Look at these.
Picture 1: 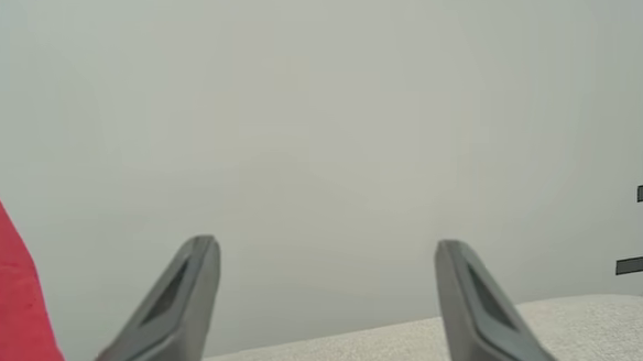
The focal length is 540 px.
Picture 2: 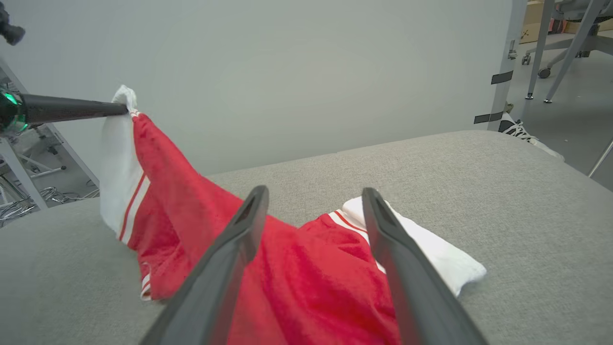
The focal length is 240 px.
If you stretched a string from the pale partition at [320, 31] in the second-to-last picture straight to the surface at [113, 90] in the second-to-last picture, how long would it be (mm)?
244
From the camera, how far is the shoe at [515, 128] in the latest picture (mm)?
692
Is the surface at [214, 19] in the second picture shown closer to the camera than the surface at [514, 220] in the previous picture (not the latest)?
yes
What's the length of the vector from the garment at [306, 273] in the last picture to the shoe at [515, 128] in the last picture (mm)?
841
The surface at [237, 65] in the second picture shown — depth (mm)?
537
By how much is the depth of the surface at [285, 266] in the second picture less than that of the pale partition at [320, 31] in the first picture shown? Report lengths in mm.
406
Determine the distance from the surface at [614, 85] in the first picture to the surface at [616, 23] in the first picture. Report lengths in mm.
66
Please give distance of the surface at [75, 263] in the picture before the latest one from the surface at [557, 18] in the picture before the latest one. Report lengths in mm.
639
